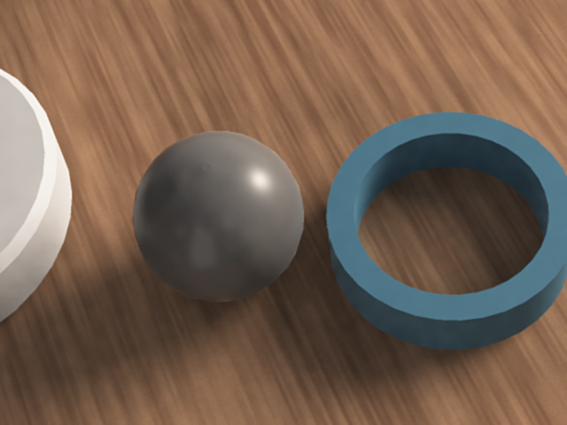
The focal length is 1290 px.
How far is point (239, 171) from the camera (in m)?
0.476
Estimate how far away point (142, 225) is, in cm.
48.5
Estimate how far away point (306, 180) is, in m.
0.549
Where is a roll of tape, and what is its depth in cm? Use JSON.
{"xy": [449, 150], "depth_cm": 53.6}
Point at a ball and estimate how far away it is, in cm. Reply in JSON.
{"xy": [218, 216], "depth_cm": 47.0}
